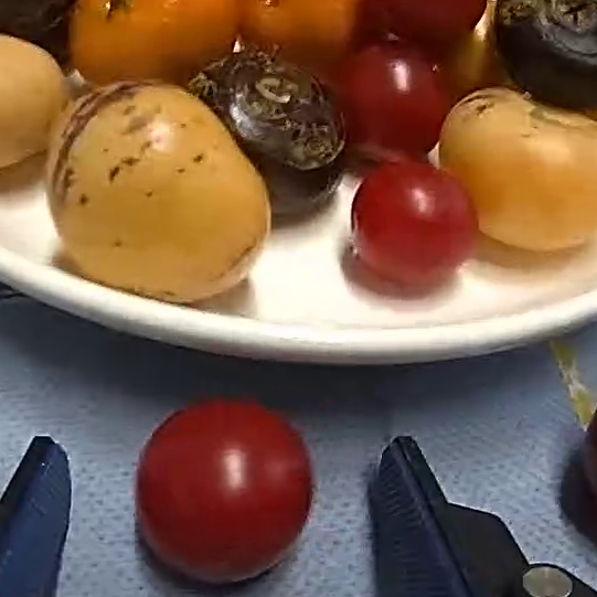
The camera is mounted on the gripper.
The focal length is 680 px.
(1) The red tomato at x=225, y=484 less wide than 2 in? (Y/N)
Solution: Y
(2) Distance of the white plate at x=299, y=306 relative to the red tomato at x=225, y=484? Answer in inches.
Solution: The direct distance between the red tomato at x=225, y=484 and the white plate at x=299, y=306 works out to 2.1 in.
(3) As seen in the photo, which lies farther from the camera: the white plate at x=299, y=306 or the red tomato at x=225, y=484?
Solution: Between the white plate at x=299, y=306 and the red tomato at x=225, y=484, the more distant from the lens is the white plate.
